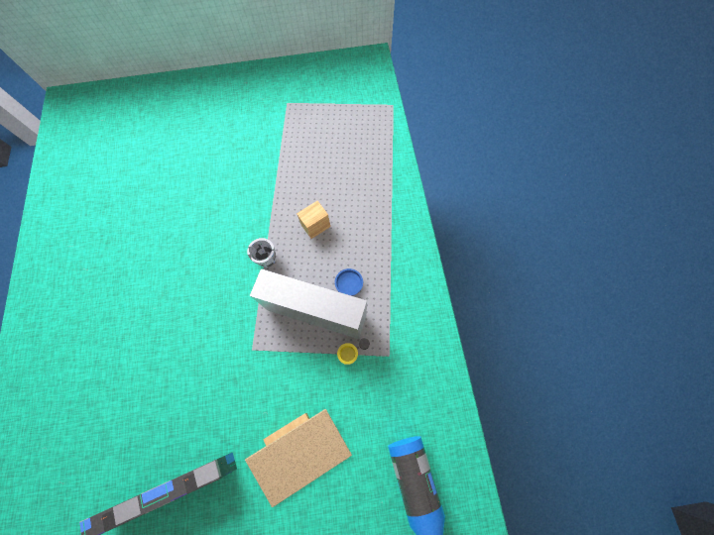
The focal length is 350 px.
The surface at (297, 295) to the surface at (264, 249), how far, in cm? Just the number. 18.7
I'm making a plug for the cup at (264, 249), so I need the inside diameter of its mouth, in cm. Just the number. 4.4
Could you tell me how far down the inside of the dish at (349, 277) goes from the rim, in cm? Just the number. 1.0
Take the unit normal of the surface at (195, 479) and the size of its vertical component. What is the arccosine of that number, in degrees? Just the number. 0
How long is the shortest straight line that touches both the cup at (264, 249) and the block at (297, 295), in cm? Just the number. 4.0
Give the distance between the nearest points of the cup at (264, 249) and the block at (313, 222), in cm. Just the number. 7.4
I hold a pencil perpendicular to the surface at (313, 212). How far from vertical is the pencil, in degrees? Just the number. 0
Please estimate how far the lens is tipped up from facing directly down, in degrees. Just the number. 19
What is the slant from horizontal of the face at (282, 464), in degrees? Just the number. 18
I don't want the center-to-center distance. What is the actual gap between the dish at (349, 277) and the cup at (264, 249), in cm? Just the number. 13.0
